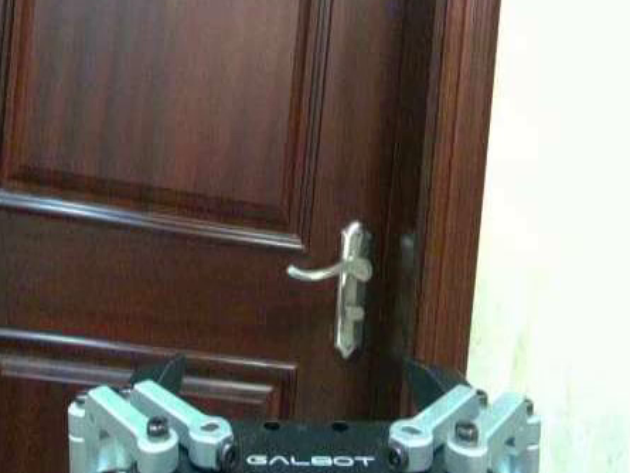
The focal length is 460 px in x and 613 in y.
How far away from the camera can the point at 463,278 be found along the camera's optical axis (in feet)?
1.957

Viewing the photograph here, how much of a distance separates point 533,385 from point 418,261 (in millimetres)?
204

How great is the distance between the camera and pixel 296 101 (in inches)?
26.10

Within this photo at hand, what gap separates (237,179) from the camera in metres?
0.647

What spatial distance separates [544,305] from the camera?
64.5cm

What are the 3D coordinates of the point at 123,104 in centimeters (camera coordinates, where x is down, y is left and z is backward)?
(-13.7, 26.5, -60.9)

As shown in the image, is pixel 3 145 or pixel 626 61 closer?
pixel 3 145

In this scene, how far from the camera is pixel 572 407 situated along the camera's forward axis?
2.154ft

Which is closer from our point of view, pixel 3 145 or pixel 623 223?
pixel 3 145

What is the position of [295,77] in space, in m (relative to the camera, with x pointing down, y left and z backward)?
(-0.173, 0.031, -0.661)

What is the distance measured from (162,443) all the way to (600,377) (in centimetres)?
69.1

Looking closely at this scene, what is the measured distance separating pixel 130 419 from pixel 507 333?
584 mm

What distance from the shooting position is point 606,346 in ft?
2.185

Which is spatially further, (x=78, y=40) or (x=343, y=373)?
(x=343, y=373)

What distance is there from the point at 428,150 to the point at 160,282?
38.3cm

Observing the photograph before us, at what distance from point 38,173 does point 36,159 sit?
0.015 meters

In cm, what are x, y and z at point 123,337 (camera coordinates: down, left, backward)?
(10.5, 26.5, -61.6)

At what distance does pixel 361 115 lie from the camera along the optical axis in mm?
684

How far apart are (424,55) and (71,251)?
517 mm

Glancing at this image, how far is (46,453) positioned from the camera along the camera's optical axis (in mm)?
600

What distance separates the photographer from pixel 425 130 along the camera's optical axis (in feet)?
2.006
